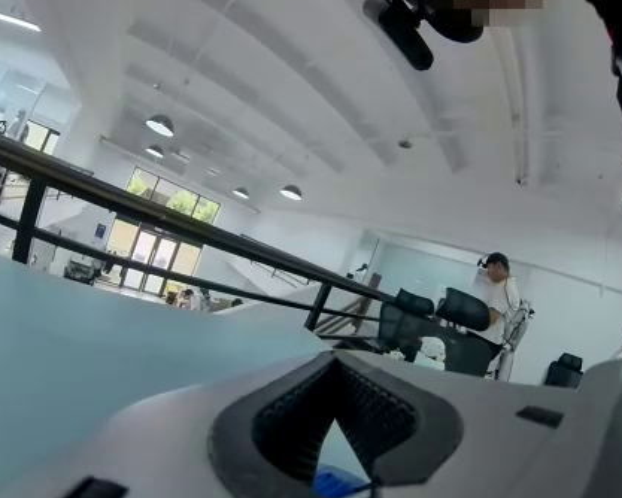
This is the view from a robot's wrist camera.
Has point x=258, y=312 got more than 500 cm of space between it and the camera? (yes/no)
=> no
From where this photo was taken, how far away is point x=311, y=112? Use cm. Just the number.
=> 394.5
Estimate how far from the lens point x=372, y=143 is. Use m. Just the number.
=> 4.258
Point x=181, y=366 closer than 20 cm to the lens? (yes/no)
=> no
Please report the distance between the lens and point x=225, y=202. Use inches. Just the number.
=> 264.4
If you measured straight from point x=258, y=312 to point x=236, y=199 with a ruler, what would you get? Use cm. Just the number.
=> 512.2
